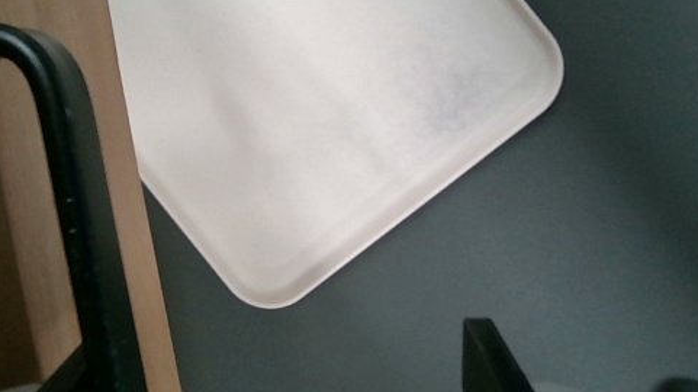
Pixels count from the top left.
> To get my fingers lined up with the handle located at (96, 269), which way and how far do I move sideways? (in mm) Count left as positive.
37
